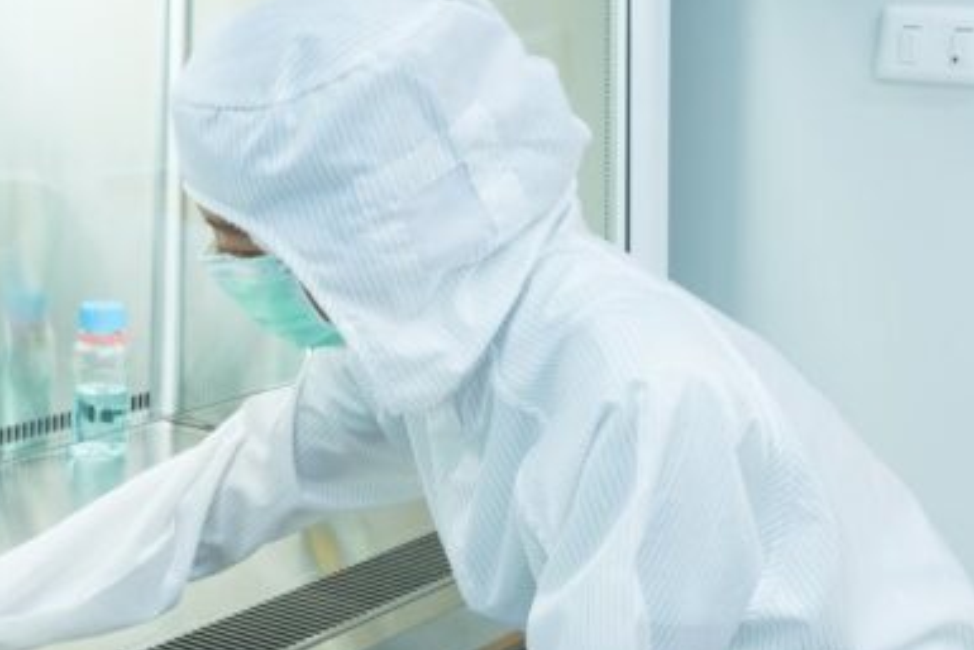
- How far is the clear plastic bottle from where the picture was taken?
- 2.65 meters
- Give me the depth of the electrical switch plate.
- 2.43 meters
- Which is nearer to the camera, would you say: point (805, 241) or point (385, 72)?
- Point (385, 72)
